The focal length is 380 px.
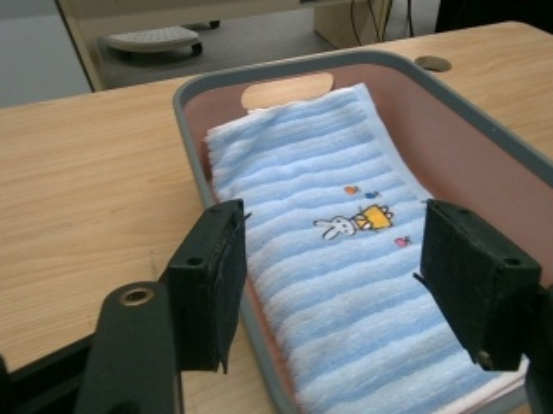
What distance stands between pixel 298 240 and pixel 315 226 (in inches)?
0.73

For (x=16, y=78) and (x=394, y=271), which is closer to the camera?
(x=394, y=271)

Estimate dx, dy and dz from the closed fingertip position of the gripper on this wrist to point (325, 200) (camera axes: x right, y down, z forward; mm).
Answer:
(22, -12, 167)

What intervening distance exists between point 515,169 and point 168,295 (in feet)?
0.769

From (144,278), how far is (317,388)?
0.467 feet

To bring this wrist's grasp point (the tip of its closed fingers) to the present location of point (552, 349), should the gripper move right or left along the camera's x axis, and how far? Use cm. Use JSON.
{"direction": "right", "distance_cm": 3.0}

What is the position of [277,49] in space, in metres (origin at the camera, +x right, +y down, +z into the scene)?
(0.006, -0.785, 1.860)

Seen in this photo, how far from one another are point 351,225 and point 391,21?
1941mm

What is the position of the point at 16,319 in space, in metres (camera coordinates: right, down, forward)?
(-0.165, 0.072, 0.246)

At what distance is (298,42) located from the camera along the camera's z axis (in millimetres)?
1923

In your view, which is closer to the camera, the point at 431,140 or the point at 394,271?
the point at 394,271

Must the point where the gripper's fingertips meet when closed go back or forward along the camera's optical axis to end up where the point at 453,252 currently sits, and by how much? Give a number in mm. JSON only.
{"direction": "back", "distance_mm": 29}

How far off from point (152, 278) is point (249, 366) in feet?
0.306

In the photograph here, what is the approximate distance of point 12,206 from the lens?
31.7cm

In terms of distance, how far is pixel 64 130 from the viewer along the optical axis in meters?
0.394

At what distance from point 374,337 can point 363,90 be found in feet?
0.699

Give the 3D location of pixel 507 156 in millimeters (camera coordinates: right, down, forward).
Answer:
(147, -33, 231)

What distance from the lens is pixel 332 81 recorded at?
0.340 metres

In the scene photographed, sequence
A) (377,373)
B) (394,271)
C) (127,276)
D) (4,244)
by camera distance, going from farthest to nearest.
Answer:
(4,244) → (127,276) → (394,271) → (377,373)

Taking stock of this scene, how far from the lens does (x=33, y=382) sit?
0.203 ft

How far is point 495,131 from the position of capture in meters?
0.236

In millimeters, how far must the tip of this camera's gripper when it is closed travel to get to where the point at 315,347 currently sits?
112

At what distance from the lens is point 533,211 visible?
0.221 m

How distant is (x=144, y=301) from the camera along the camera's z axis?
68 millimetres

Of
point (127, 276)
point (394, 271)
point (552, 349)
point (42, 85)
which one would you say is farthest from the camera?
point (42, 85)

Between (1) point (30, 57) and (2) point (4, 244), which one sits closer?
(2) point (4, 244)

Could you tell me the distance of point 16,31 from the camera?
43.91 inches
